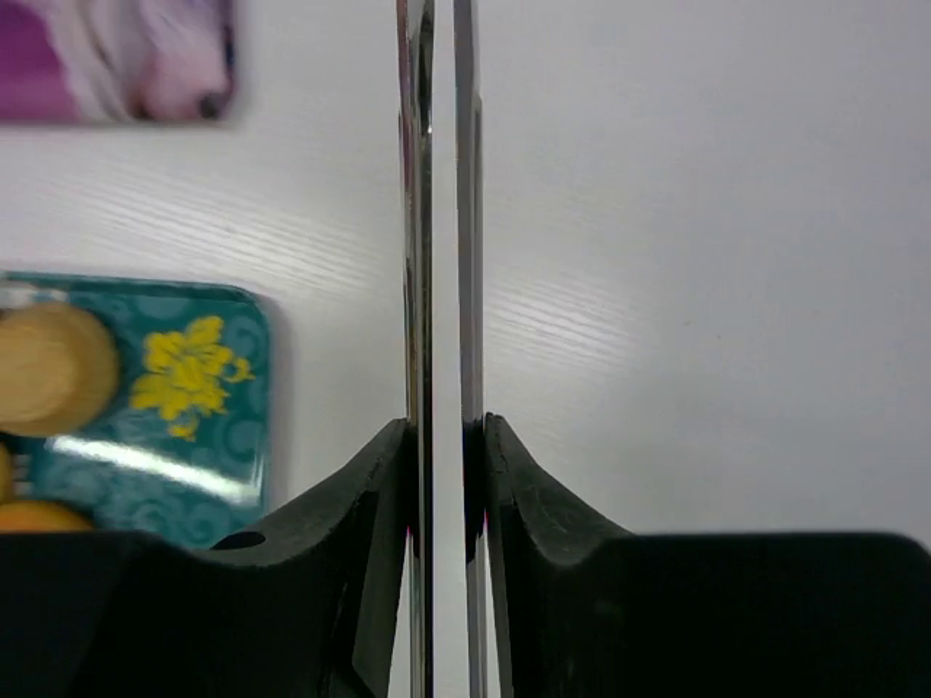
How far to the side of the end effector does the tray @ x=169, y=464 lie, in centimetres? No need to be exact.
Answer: Left 15 centimetres.
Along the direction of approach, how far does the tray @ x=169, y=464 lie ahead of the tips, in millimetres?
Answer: ~67 millimetres.
